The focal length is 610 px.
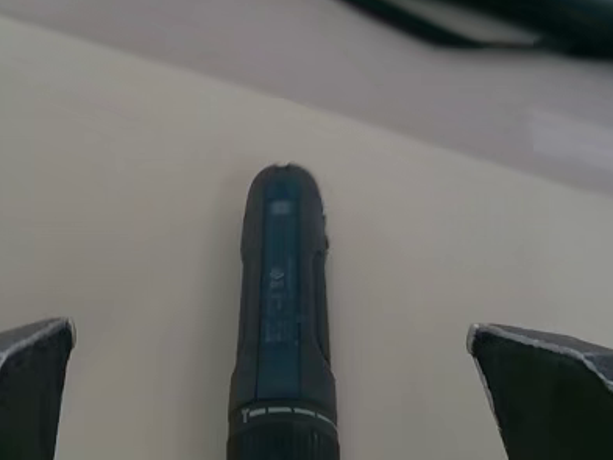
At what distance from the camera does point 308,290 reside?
0.237m

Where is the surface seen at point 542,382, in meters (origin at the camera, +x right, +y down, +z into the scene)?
(0.032, 0.021, 0.085)

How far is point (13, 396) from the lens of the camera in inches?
2.76

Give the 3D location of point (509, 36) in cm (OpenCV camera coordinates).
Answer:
(16.7, -16.0, 54.2)

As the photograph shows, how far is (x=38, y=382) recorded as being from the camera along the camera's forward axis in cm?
8.0

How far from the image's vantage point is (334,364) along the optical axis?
25.1 cm

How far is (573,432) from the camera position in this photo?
0.257 ft

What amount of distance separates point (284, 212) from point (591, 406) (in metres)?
0.205

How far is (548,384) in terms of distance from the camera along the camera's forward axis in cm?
8.4

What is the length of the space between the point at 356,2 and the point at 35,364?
1.675 ft

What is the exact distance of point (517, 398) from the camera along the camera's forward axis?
9.2 centimetres

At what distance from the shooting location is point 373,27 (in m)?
0.526

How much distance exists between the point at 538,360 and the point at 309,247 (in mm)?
175

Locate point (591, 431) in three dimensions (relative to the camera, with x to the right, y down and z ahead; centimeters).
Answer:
(3.4, 2.4, 7.5)

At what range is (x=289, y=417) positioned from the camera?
0.622 feet
